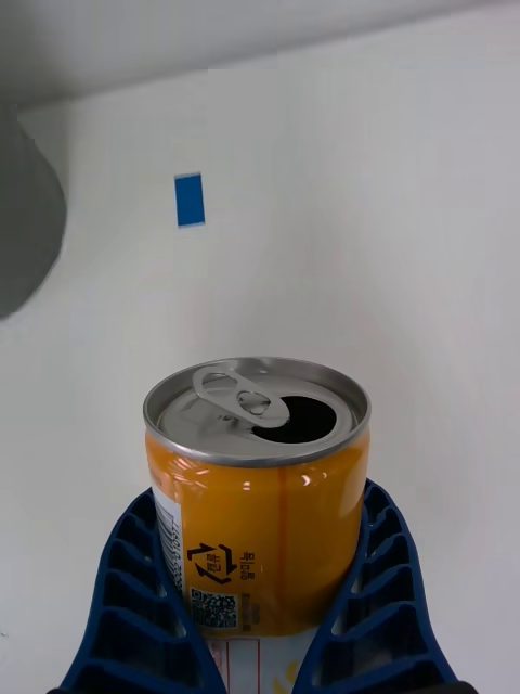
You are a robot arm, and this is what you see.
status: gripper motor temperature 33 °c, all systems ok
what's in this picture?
a blue gripper is holding an opened orange drink can over a plain white surface, with a small blue rectangle and part of a gray rounded object further back.
For point [21, 131] and the can at [257, 488], whose distance to the camera is larger?
point [21, 131]
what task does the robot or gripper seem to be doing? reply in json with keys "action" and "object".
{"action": "grasping or carrying", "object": "opened orange drink can"}
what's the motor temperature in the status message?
33 °c
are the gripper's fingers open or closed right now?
closed around an object
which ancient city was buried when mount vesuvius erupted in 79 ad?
pompeii was buried by the eruption, along with nearby towns like herculaneum.
Let me know the depth of point [265, 315]. (Unit: centimeters) Roughly is fine. Don't use digits.
twenty-seven centimetres
